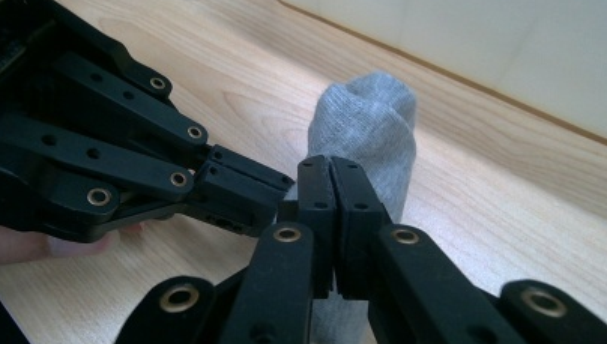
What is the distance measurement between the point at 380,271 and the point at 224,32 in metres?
0.199

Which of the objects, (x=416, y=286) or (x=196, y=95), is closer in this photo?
(x=416, y=286)

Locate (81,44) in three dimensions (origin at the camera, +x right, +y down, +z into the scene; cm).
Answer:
(-6.5, -3.7, 9.4)

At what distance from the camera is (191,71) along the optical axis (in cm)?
19.9

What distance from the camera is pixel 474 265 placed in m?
0.132

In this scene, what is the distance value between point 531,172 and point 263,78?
0.146 metres

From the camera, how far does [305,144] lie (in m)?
0.166

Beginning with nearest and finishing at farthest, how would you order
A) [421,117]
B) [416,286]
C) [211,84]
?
[416,286], [421,117], [211,84]

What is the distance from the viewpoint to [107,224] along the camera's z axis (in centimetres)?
8.8

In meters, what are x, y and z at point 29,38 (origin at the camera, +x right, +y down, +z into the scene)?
(-0.069, -0.034, 0.081)

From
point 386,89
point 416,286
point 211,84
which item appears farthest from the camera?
point 211,84

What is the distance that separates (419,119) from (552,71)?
5.8 centimetres

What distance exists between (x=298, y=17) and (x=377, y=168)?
0.163 metres

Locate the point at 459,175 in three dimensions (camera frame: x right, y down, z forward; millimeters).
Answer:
(73, 1, 153)

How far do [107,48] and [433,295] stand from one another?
4.24 inches

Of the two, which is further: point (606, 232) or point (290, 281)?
point (606, 232)

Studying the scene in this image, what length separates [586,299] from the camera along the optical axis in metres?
0.123

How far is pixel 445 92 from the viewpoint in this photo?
0.179 metres

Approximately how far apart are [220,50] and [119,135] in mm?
128

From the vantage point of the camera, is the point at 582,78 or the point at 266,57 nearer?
the point at 582,78

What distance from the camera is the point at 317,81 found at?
0.618 ft

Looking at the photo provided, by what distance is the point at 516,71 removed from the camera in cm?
15.5

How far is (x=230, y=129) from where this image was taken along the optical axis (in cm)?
17.4
